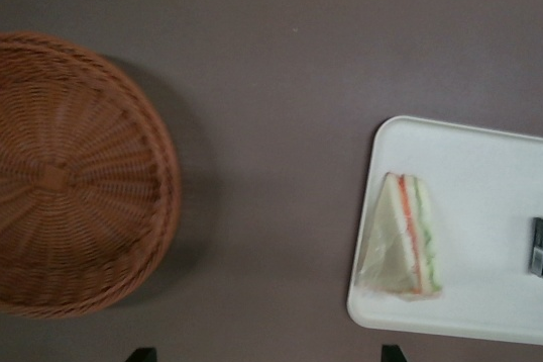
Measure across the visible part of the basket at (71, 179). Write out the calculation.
Actual size: about 27.2 cm
Edges: (90, 51), (90, 311)
Size in pixels = 311 - 51 = 260 px
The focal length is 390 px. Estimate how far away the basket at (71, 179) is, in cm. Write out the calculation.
Depth = focal length * actual size / size in pixels = 390 * 27.2 / 260 = 40.8 cm
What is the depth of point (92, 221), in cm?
44.6
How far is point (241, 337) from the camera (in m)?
0.496
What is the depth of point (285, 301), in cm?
49.3
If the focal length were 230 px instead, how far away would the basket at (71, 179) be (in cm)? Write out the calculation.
Depth = focal length * actual size / size in pixels = 230 * 27.2 / 260 = 24.1 cm
